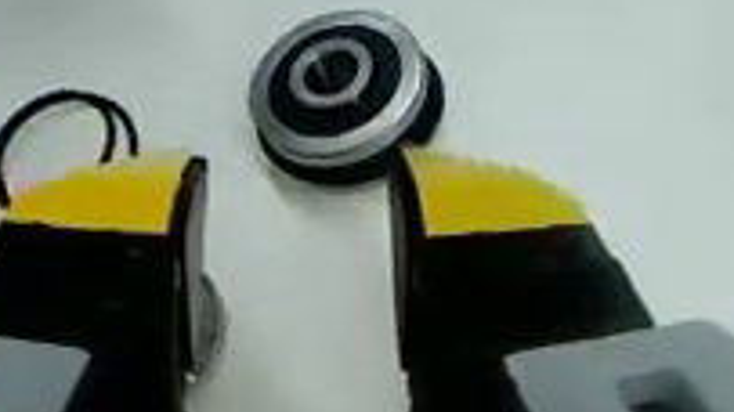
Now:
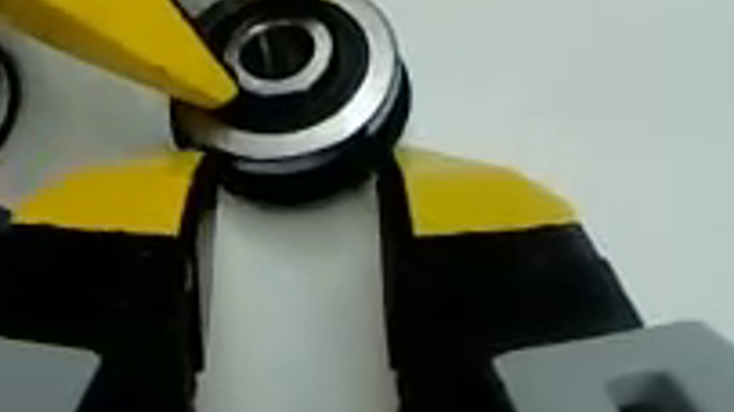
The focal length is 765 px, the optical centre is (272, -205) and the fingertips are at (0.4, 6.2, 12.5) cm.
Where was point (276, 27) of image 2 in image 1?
[329, 52]
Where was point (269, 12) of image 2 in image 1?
[323, 40]
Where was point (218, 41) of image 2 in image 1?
[284, 67]
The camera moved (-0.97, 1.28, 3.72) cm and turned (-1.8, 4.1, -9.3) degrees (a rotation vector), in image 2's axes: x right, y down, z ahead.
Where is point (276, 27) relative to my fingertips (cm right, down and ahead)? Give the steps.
Match in image 1: (329, 52)
Lens distortion: small
Without the rotation = (329, 52) rotated by (1.8, -4.1, 9.3) degrees = (234, 27)
Shift in x = 234 − 276 = -42 px
Pixels from centre = 234 − 272 = -38 px
Depth = (focal length × move right − pixels from centre × move ahead) ÷ shift = (765 × (-0.97) − (-38) × 3.72) ÷ (-42) = (-742.05 − (-141.36)) ÷ (-42) = -600.69 ÷ (-42) = 14.3 cm
Right of the camera ≈ 0.1 cm
Down from the camera ≈ 4.5 cm
Offset = (right, down, depth) − fingertips = (0.1, 4.5, 14.3) − (0.4, 6.2, 12.5) = (-0.3, -1.7, 1.8) cm
Between the fingers? no
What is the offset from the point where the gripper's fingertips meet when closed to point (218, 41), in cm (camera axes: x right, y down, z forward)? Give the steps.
Match in image 1: (284, 67)
Lens distortion: small
Without the rotation = (284, 67) rotated by (1.8, -4.1, 9.3) degrees = (188, 35)
Shift in x = 188 − 218 = -30 px
Pixels from centre = 188 − 272 = -84 px
Depth = (focal length × move right − pixels from centre × move ahead) ÷ shift = (765 × (-0.97) − (-84) × 3.72) ÷ (-30) = (-742.05 − (-312.48)) ÷ (-30) = -429.57 ÷ (-30) = 14.3 cm
Right of the camera ≈ -1.0 cm
Down from the camera ≈ 4.8 cm
Offset = (right, down, depth) − fingertips = (-1.0, 4.8, 14.3) − (0.4, 6.2, 12.5) = (-1.4, -1.4, 1.8) cm
Between the fingers? no
